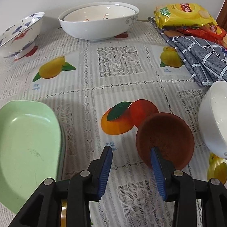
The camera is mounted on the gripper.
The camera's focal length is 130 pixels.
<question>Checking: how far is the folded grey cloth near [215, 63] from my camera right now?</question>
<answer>6.2 inches from the camera.</answer>
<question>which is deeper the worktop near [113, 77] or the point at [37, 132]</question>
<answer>The worktop near [113, 77] lies farther out.</answer>
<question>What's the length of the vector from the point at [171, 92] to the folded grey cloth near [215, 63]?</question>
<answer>approx 4.1 inches</answer>
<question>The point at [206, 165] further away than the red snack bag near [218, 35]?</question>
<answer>no</answer>
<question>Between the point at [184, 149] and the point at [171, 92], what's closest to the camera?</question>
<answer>The closer one is the point at [184, 149].</answer>
